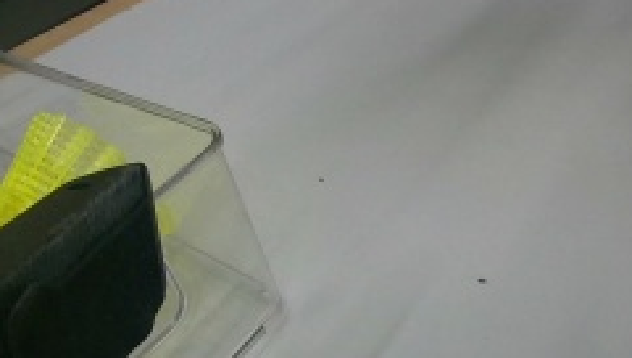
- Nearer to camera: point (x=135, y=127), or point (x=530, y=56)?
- point (x=135, y=127)
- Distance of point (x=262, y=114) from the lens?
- approximately 32.5 centimeters
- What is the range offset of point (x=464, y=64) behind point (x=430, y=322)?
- approximately 13.0 centimeters
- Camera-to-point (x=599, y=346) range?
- approximately 16.9 centimeters
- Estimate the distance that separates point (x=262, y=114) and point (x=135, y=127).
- approximately 13.0 centimeters
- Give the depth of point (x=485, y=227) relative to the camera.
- approximately 22.0 centimeters
